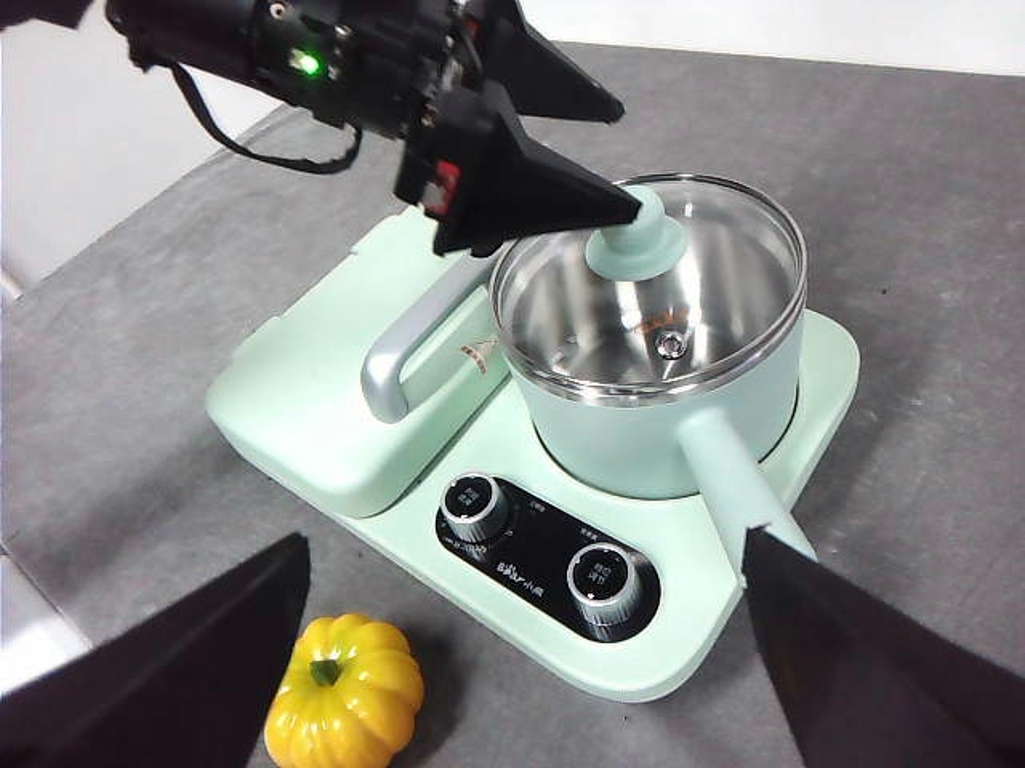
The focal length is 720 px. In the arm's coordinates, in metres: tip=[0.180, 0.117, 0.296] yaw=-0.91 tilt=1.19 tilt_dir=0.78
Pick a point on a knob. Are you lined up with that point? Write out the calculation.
Knob: pixel (602, 580)
Going straight down, the gripper lands: below the image
Error right in the image ~ -0.018 m
Error up in the image ~ 0.110 m
Image right, in the arm's axes = (cos(yaw), sin(yaw)) = (cos(-0.91), sin(-0.91)) = (0.614, -0.790)
Image up, in the arm's axes = (-sin(yaw), cos(yaw)) = (0.790, 0.614)
Move = error right * image right + error up * image up = -0.018 * (0.614, -0.790) + 0.110 * (0.790, 0.614) = (0.076, 0.082) m
Target = tip + move = (0.180, 0.117) + (0.076, 0.082) = (0.256, 0.199) m
Length of the move = sqrt(0.076**2 + 0.082**2) = 0.112 m
Lined up (within 0.02 m)? 0.112 >= 0.02, so no
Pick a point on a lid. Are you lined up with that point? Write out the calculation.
Lid: pixel (649, 311)
Going straight down, the gripper lands: below the image
Error right in the image ~ 0.027 m
Error up in the image ~ 0.212 m
Image right, in the arm's axes = (cos(yaw), sin(yaw)) = (cos(-0.91), sin(-0.91)) = (0.614, -0.790)
Image up, in the arm's axes = (-sin(yaw), cos(yaw)) = (0.790, 0.614)
Move = error right * image right + error up * image up = 0.027 * (0.614, -0.790) + 0.212 * (0.790, 0.614) = (0.184, 0.109) m
Target = tip + move = (0.180, 0.117) + (0.184, 0.109) = (0.364, 0.226) m
Length of the move = sqrt(0.184**2 + 0.109**2) = 0.214 m
Lined up (within 0.02 m)? 0.214 >= 0.02, so no
